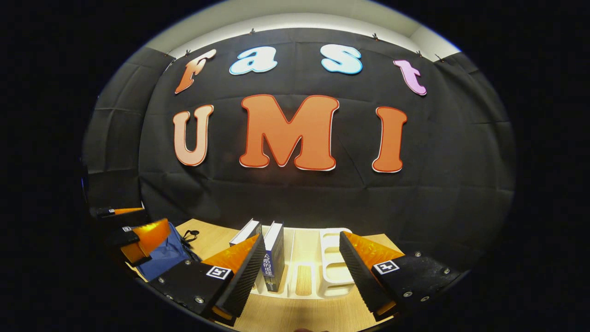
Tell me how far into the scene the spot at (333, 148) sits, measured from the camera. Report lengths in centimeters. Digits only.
52.2

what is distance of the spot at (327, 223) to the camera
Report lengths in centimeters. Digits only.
59.5

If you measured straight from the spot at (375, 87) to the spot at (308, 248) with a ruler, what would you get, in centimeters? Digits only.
78.9

